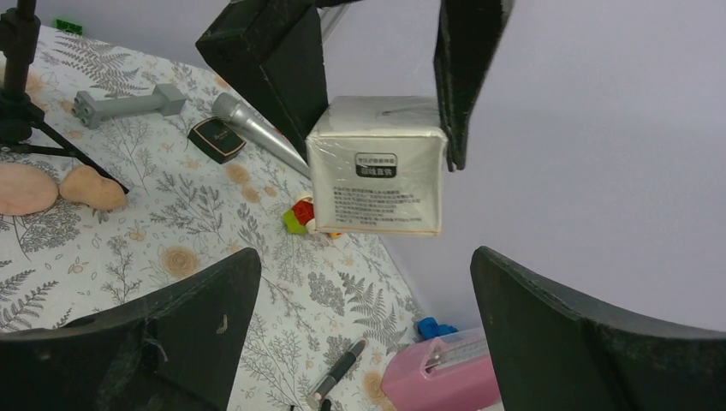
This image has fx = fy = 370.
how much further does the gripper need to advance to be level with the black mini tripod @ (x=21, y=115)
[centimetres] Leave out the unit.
19.2
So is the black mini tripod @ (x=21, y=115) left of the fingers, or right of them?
left
